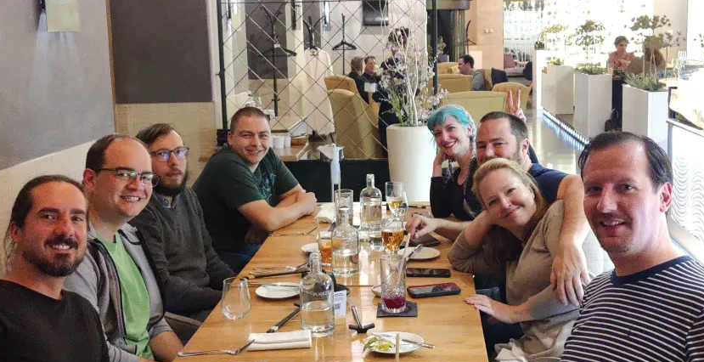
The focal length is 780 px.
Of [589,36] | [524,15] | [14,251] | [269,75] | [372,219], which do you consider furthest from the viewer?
[524,15]

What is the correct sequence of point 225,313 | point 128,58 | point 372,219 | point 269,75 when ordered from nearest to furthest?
point 225,313
point 372,219
point 128,58
point 269,75

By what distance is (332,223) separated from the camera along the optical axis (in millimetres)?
3558

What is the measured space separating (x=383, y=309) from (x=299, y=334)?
0.33m

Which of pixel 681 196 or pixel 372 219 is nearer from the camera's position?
pixel 372 219

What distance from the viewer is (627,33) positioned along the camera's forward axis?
598 inches

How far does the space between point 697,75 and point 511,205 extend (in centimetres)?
424

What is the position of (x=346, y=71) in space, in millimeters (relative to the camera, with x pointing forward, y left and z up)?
(12804, 83, 1795)

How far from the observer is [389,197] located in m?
3.57

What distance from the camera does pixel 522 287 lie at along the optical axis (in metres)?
2.63

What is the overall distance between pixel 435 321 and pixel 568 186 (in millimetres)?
852

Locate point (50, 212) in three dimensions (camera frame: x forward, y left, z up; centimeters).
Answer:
(196, 76, -8)

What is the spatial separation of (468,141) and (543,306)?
5.06 feet

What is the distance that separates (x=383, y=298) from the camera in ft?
7.72

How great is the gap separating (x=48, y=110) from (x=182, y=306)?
1.47 meters

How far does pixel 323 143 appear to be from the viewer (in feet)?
26.5

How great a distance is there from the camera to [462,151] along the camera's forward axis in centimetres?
382

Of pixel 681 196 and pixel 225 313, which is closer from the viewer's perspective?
pixel 225 313

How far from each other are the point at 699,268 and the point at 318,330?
1.05 metres

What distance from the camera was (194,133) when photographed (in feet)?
20.1

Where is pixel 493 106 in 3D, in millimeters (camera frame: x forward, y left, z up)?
(8562, -1565, 820)

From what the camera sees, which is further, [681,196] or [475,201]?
[681,196]

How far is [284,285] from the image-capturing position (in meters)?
2.62
